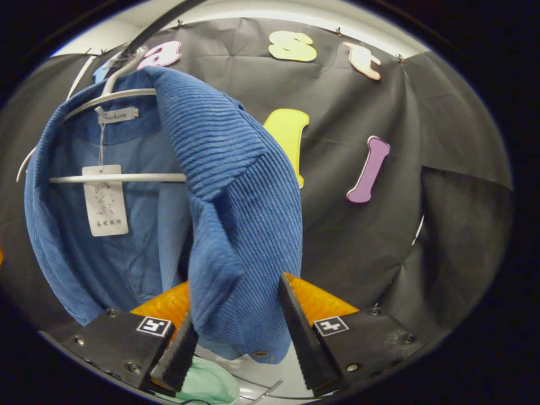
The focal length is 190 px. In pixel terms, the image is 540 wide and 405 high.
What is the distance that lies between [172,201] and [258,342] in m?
0.176

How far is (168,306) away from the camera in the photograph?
0.076 m

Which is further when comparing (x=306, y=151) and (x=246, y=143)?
(x=306, y=151)

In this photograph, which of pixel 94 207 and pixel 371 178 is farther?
pixel 371 178

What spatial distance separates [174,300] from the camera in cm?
8.5

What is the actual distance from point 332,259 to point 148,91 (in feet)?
2.641

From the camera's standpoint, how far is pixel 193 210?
8.9 centimetres

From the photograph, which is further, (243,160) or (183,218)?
(183,218)

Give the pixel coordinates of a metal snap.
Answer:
(260, 354)

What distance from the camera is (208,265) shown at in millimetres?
76

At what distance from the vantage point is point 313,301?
9.3 centimetres

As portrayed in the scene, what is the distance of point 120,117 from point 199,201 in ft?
0.460

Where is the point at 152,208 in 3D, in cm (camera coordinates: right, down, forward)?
(-12.5, 0.7, 16.2)

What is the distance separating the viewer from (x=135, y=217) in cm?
15.9

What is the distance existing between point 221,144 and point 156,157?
0.311 feet

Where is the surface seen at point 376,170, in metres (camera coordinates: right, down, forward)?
(0.414, -0.137, 0.594)

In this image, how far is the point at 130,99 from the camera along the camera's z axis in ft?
0.331

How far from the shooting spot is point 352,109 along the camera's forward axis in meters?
0.526
